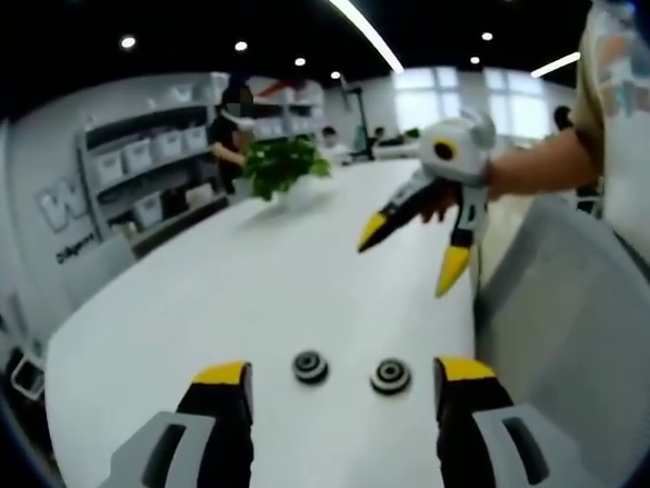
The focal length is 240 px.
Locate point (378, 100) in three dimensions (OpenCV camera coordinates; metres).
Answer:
(1.094, -3.089, 4.316)

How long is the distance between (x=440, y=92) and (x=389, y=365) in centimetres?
522.2

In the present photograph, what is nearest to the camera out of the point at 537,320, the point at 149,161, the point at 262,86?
the point at 537,320

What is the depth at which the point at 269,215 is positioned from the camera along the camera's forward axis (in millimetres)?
923

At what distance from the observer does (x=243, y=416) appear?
0.073 m

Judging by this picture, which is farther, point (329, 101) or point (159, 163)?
point (329, 101)

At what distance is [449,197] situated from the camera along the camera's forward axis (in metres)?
0.263

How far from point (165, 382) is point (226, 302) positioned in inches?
8.07

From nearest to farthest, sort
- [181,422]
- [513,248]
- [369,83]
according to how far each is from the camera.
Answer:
[181,422] < [513,248] < [369,83]

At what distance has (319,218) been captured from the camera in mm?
763

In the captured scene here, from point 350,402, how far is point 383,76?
5.487m

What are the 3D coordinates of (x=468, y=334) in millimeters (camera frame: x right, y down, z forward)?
(185, 116, 249)

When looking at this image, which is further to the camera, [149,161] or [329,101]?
[329,101]

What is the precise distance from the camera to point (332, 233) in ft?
2.051

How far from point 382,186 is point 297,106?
3.215 meters

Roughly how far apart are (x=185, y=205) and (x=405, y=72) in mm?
4733

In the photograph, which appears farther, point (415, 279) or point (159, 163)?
point (159, 163)

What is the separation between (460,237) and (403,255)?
0.838ft

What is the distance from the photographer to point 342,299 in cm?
37.4

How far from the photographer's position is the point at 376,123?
454.5 cm

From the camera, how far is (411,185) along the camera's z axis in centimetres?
25.8

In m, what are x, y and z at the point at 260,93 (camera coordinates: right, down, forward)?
(-1.081, -2.453, 3.211)

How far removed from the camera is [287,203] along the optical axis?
909mm
